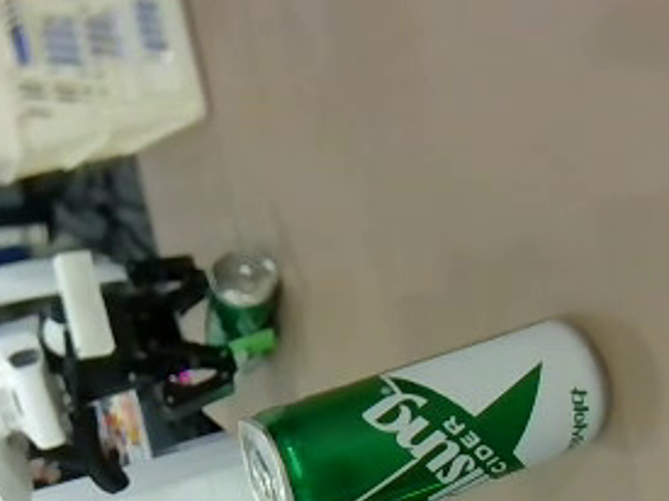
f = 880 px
the point at x=6, y=375 distance to camera = 0.620 m
nearer the camera, the point at x=363, y=20 or the point at x=558, y=341 = the point at x=558, y=341
distance from camera to the point at x=266, y=438 = 0.285 m
sensor-to-point at x=422, y=419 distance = 0.294 m
